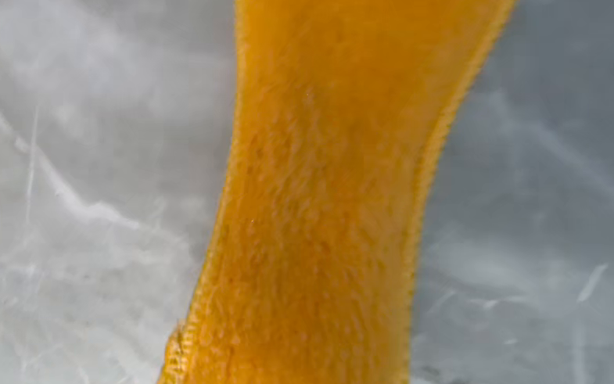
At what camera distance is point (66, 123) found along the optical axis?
0.537ft

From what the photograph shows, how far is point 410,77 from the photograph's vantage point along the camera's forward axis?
159 millimetres

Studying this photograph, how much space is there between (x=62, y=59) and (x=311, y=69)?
0.272ft

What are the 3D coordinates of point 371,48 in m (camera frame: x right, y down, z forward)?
(0.017, -0.039, 0.157)

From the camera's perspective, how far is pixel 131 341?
16.7 cm

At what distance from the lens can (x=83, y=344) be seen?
0.166m

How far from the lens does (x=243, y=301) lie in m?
0.136

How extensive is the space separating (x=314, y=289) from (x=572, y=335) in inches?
3.27

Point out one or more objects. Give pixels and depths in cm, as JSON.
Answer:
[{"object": "long insole", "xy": [372, 82], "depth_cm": 15.7}]

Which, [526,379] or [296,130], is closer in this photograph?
[296,130]

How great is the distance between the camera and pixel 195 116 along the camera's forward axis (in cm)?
16.6

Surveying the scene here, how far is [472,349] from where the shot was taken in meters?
0.174

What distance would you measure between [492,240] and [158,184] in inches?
4.08

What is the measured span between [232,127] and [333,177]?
0.038 metres

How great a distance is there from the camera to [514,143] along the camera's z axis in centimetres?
17.2

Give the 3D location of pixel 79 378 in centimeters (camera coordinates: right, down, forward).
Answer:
(-7.7, 5.9, 16.6)

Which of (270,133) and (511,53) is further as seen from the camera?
(511,53)
